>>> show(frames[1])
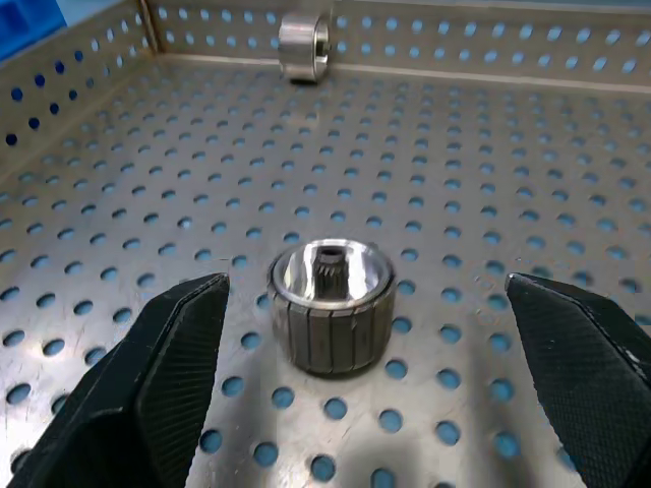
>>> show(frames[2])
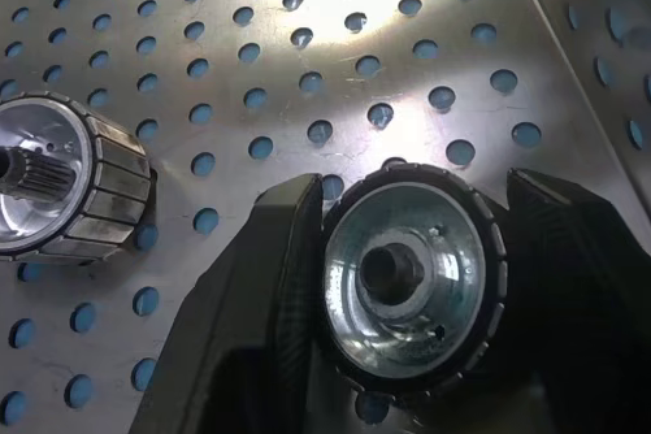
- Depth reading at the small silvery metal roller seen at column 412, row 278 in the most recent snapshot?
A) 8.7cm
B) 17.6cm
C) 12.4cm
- A
